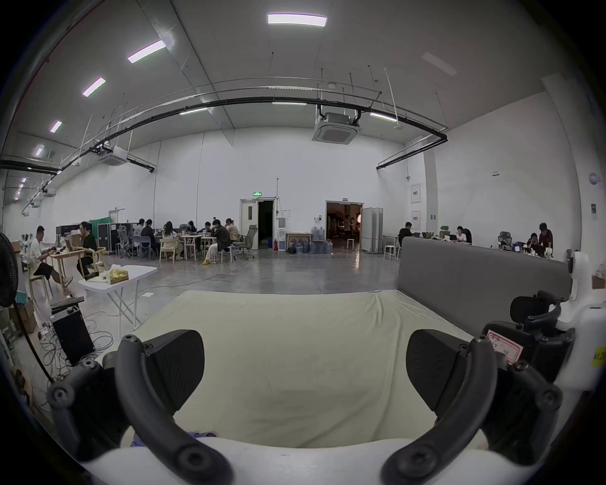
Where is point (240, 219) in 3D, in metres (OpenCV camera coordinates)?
(-2.555, -0.943, 7.010)

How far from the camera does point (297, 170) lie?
706.7 centimetres

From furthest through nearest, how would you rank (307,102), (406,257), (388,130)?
(388,130)
(307,102)
(406,257)

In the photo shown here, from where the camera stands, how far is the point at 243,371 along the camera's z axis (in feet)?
1.95

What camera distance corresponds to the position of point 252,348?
75.9 cm

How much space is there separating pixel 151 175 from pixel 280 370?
9934mm

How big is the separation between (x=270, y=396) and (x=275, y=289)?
2589 millimetres

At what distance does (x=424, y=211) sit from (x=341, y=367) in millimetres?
7980

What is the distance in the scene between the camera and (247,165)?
22.363ft

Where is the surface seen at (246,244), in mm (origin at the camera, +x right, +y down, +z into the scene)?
(-1764, 46, 5388)

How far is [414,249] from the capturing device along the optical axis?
131.3cm

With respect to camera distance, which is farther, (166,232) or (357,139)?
(357,139)

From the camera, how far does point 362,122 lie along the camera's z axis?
238.83 inches

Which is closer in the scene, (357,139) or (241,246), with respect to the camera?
(241,246)

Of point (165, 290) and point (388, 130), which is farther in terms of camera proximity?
point (388, 130)

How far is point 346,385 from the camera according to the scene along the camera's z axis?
21.07 inches

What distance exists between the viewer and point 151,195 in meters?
6.34

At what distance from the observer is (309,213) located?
23.869 ft

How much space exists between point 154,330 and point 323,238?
6.56 m

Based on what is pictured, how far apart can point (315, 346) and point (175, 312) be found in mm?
970

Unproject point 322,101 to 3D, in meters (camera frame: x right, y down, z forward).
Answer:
(0.403, -2.957, 2.981)

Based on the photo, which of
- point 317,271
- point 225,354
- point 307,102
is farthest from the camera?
point 317,271

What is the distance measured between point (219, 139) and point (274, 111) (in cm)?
281.0
